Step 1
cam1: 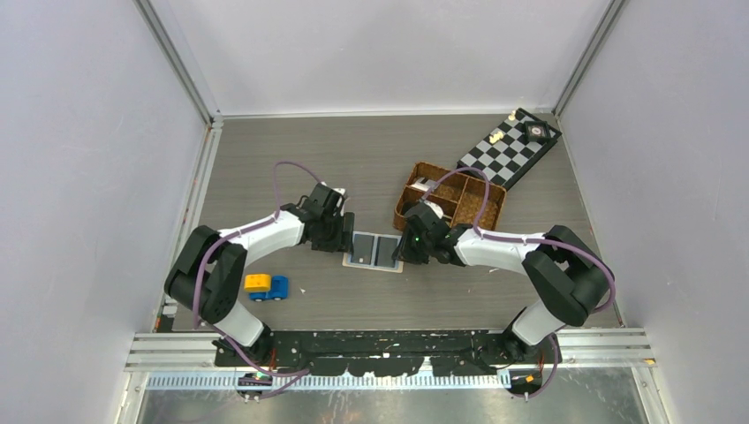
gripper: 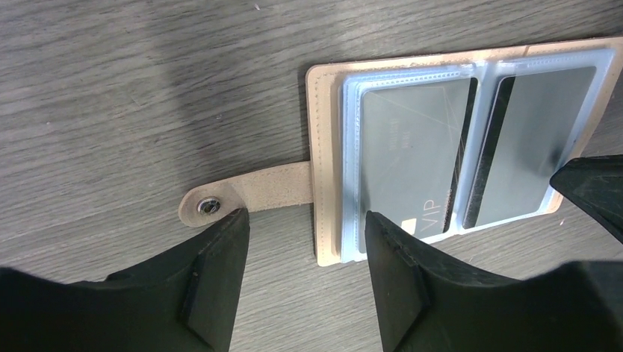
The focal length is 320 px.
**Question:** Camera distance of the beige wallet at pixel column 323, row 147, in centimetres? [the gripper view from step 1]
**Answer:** 14.0

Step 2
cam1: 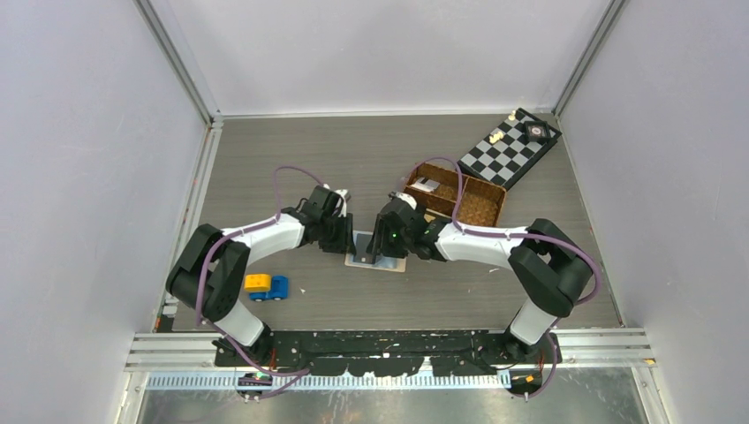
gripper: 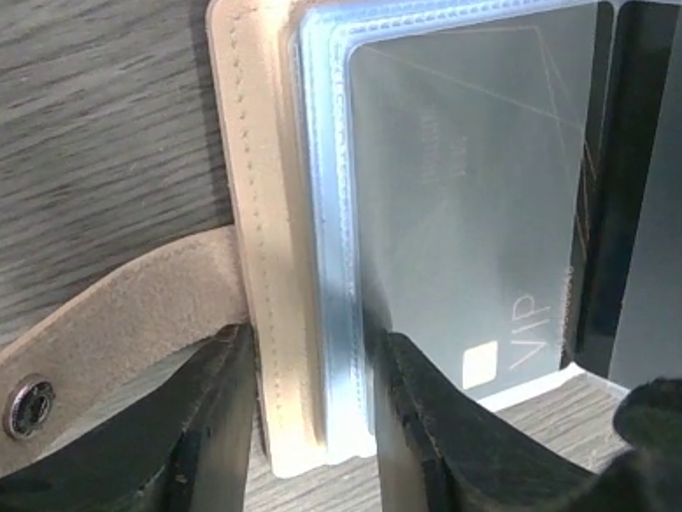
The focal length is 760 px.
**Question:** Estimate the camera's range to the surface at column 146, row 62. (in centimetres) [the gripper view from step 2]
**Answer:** 12.0

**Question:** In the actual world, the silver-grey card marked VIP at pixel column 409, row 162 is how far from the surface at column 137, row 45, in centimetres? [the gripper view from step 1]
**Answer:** 11.9

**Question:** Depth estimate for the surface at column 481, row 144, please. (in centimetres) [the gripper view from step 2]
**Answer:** 14.1

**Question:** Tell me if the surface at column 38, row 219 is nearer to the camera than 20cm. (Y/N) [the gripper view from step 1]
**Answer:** Y

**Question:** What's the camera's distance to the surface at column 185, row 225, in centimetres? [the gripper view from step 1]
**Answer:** 14.6

